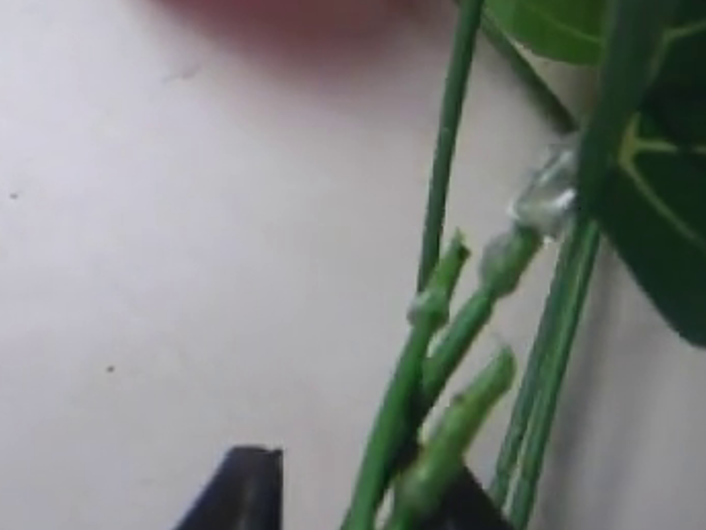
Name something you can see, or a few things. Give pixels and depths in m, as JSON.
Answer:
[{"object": "stems", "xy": [440, 200], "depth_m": 0.188}]

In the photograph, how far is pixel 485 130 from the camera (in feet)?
0.630

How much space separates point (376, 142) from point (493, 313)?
41 millimetres

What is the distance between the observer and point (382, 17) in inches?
7.92

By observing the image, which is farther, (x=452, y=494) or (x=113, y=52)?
(x=113, y=52)

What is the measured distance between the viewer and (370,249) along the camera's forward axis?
0.187 meters

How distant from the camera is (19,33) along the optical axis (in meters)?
0.207

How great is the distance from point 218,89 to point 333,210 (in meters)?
0.035

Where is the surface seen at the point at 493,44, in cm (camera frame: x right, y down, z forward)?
(2.7, -4.3, 19.7)

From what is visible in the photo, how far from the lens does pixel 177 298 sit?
0.612ft

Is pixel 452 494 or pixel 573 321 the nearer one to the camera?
pixel 452 494

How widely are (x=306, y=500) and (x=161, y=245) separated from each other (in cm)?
5.5

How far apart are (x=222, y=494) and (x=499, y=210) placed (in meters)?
0.099

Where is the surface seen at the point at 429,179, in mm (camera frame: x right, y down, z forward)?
(14, -16, 190)

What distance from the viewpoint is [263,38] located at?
0.663ft

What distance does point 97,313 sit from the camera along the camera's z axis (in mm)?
187

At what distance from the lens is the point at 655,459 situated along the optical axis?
6.72 inches
